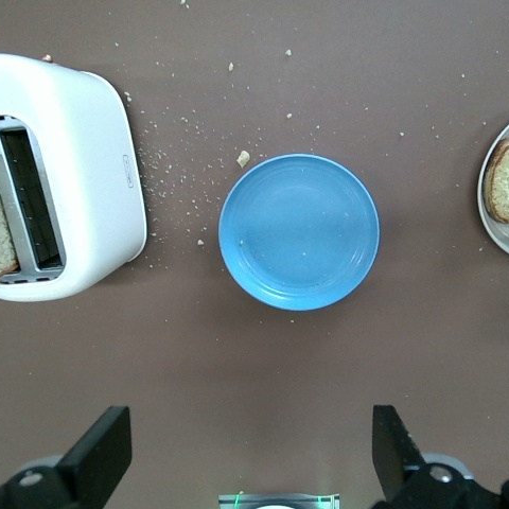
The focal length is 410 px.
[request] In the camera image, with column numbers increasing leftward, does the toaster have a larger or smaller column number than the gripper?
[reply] larger
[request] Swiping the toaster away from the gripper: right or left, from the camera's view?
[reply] left
